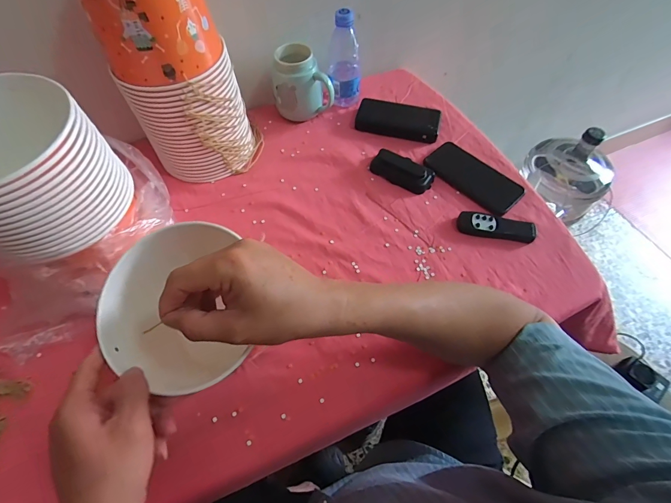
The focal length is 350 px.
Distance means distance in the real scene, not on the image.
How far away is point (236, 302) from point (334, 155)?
0.431 meters

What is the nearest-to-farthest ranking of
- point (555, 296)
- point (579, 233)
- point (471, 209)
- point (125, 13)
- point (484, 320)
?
point (484, 320)
point (125, 13)
point (555, 296)
point (471, 209)
point (579, 233)

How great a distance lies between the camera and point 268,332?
26.8 cm

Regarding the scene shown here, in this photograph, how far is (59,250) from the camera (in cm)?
36.6

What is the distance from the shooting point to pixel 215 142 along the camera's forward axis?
0.545m

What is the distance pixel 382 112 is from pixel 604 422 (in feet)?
1.815

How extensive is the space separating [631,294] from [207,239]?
1.642 metres

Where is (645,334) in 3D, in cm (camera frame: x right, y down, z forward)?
(118.7, 31.8, 132.4)

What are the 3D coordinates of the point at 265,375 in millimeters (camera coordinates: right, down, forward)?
(-88, 156, 435)

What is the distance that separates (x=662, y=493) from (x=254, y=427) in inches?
14.16

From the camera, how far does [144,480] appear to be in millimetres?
272

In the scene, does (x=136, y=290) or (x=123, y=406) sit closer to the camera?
(x=123, y=406)

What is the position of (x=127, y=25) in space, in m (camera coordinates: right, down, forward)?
(-0.238, -0.259, 0.397)

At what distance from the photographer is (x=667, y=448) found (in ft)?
0.766

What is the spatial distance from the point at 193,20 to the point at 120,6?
0.082 meters

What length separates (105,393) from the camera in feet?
0.985

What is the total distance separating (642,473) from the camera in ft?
0.740

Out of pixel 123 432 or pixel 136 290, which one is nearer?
pixel 123 432

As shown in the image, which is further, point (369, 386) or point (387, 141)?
point (387, 141)

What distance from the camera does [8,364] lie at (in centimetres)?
44.0

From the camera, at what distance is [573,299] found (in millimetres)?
489

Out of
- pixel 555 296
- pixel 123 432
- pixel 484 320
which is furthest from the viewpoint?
pixel 555 296

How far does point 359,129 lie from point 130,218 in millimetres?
426
